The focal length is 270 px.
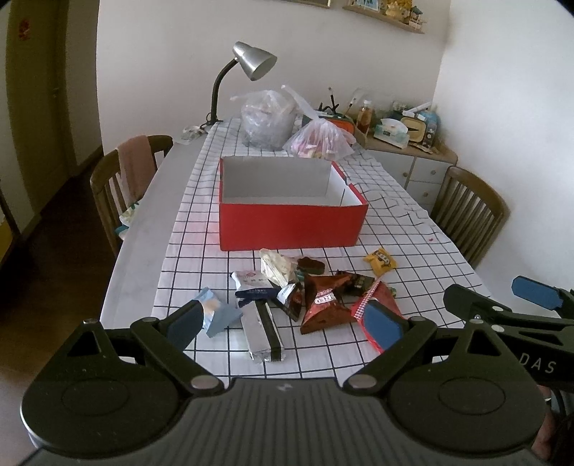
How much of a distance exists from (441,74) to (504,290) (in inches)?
48.68

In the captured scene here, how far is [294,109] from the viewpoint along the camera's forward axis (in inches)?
35.91

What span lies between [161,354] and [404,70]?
161.3 cm

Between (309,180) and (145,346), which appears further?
(309,180)

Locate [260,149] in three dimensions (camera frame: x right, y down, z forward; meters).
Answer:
(-0.086, -0.327, 0.940)

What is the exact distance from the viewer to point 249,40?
38.49 inches

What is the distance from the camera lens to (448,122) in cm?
121.4

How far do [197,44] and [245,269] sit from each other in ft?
3.592

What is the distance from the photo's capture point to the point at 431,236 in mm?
626

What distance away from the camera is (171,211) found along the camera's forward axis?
0.585 m

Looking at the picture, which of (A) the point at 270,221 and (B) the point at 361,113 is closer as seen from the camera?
(A) the point at 270,221

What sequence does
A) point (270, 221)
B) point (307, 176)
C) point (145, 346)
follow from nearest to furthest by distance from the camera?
1. point (145, 346)
2. point (270, 221)
3. point (307, 176)

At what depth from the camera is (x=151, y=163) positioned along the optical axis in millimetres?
942

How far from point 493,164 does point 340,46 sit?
936 millimetres

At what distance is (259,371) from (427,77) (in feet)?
5.436

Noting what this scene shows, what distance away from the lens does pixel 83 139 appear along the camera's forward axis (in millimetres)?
2119

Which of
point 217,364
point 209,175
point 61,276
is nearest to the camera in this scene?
point 217,364

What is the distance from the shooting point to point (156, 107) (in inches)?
42.54

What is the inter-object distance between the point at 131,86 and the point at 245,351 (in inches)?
50.46

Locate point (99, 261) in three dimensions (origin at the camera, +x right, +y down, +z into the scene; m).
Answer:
(-1.208, 0.142, 1.464)

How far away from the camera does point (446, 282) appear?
1.630 feet

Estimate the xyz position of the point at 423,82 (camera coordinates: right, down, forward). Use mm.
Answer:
(801, -905, 1208)

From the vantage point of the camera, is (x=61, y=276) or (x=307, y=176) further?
(x=61, y=276)
